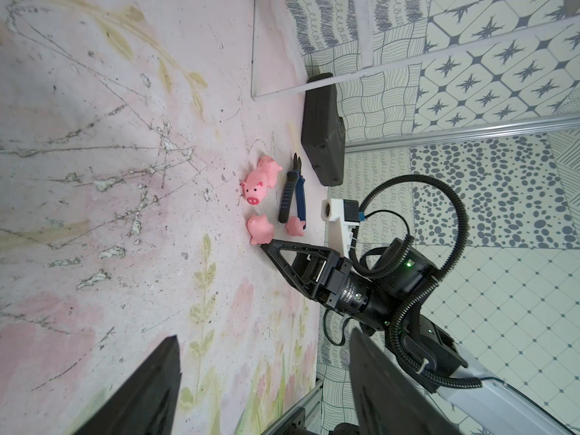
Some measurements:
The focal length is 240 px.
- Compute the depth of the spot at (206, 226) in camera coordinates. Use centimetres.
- I'd estimate 25.5 centimetres.
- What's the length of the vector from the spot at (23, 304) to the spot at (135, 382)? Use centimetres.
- That's roughly 10.8 centimetres.
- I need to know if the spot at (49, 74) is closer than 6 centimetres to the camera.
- No.
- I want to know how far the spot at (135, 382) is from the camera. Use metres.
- It's about 0.068 metres away.
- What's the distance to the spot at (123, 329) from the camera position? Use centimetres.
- I'd say 16.8 centimetres.
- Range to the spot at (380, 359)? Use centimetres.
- It's 8.3 centimetres away.
